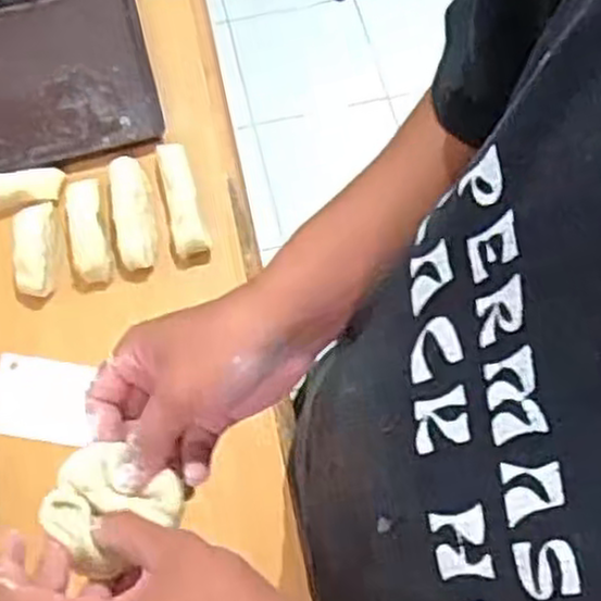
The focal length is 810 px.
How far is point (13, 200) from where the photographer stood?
0.831 metres

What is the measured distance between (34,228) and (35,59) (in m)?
0.215

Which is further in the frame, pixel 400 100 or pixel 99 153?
pixel 400 100

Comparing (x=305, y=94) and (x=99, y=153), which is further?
(x=305, y=94)

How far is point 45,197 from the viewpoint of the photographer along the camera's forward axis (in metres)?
0.834

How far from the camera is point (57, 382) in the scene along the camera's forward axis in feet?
2.508

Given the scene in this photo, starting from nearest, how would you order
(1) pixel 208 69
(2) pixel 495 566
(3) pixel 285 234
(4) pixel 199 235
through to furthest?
(2) pixel 495 566 < (4) pixel 199 235 < (1) pixel 208 69 < (3) pixel 285 234

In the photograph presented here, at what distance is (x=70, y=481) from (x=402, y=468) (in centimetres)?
19.1

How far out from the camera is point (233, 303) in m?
0.443

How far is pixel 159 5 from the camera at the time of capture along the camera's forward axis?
926 mm

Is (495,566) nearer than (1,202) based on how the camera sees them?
Yes

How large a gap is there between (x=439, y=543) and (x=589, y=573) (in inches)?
3.23

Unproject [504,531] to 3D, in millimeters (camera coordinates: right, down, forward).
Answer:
(67, 75, 266)

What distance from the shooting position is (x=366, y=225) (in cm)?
43.8

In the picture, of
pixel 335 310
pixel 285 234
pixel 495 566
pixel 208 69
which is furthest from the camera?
pixel 285 234

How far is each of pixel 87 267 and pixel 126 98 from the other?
0.218 m

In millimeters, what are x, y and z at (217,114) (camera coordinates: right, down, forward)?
(-89, -201, 874)

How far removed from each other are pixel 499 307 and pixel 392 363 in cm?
8.8

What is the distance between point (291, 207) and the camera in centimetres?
178.3

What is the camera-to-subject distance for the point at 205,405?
1.397 ft

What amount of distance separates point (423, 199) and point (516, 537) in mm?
217

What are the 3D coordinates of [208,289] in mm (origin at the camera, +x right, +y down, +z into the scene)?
(-94, -11, 823)

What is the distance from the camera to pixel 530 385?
0.852ft
